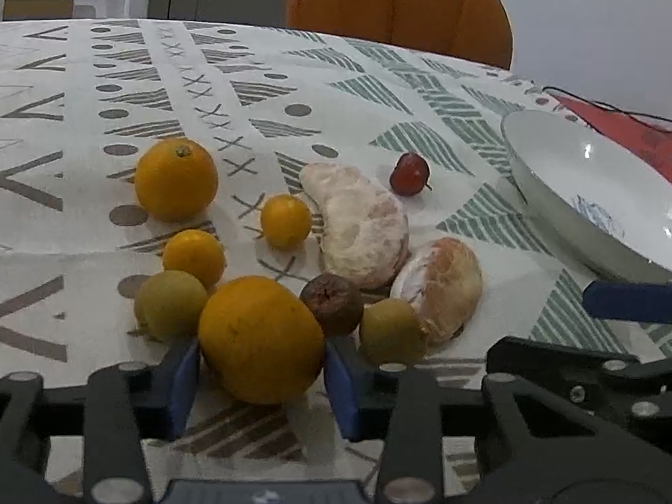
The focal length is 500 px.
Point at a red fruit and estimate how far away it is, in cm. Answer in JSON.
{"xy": [409, 177], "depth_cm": 27.8}
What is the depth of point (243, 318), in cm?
13.8
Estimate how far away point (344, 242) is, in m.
0.223
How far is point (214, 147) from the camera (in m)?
0.274
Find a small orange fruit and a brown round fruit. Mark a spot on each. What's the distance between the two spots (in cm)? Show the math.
Small orange fruit: pixel (175, 181), depth ≈ 21.6 cm
Brown round fruit: pixel (335, 301), depth ≈ 18.1 cm
Gap across the image ≈ 8.1 cm
Depth gap = 21.6 - 18.1 = 3.5 cm
Total distance = √(gap across the image² + depth gap²) = √(8.1² + 3.5²) = 8.8 cm
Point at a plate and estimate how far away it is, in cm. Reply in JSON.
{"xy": [625, 220], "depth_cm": 32.0}
